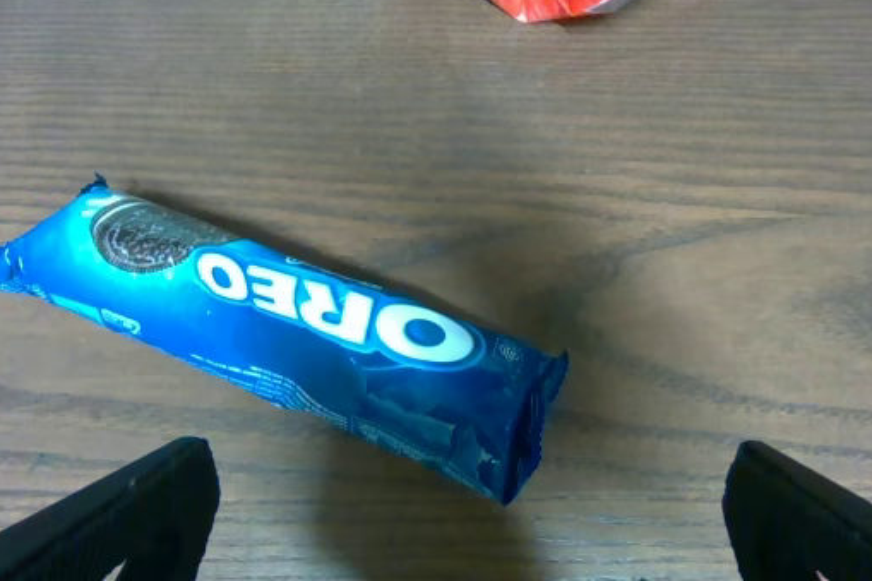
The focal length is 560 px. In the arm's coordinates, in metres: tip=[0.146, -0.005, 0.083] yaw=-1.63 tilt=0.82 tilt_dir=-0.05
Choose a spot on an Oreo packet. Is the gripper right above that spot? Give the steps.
Oreo packet: at (430, 384)
Going straight down, the gripper lands at: (464, 475)
Error right in the image ≈ -0.009 m
Error up in the image ≈ 0.024 m
Image right, in the arm's axes = (cos(yaw), sin(yaw)) = (cos(-1.63), sin(-1.63)) = (-0.059, -0.998)
Image up, in the arm's axes = (-sin(yaw), cos(yaw)) = (0.998, -0.059)
Move = error right * image right + error up * image up = -0.009 * (-0.059, -0.998) + 0.024 * (0.998, -0.059) = (0.024, 0.008) m
Goal = tip + move = (0.146, -0.005) + (0.024, 0.008) = (0.170, 0.003) m
Length of the move = sqrt(0.024^2 + 0.008^2) = 0.025 m
Lined up (within 0.02 m)? 0.025 >= 0.02, so no
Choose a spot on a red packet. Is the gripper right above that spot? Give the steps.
Red packet: at (540, 4)
Going straight down, the gripper lands at: (464, 475)
Error right in the image ≈ 0.032 m
Error up in the image ≈ 0.193 m
Image right, in the arm's axes = (cos(yaw), sin(yaw)) = (cos(-1.63), sin(-1.63)) = (-0.059, -0.998)
Image up, in the arm's axes = (-sin(yaw), cos(yaw)) = (0.998, -0.059)
Move = error right * image right + error up * image up = 0.032 * (-0.059, -0.998) + 0.193 * (0.998, -0.059) = (0.191, -0.043) m
Goal = tip + move = (0.146, -0.005) + (0.191, -0.043) = (0.337, -0.048) m
Length of the move = sqrt(0.191^2 + (-0.043)^2) = 0.196 m
Lined up (within 0.02 m)? 0.196 >= 0.02, so no
